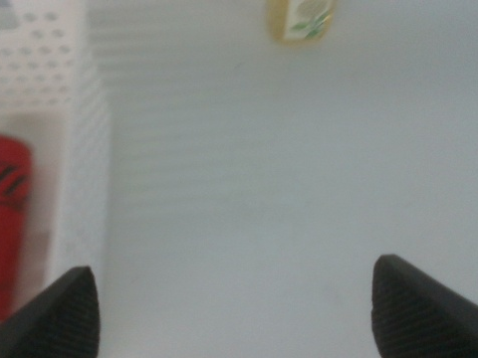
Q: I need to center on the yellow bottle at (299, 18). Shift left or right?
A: Right.
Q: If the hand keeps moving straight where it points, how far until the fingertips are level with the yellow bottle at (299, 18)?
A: Around 35.0 cm.
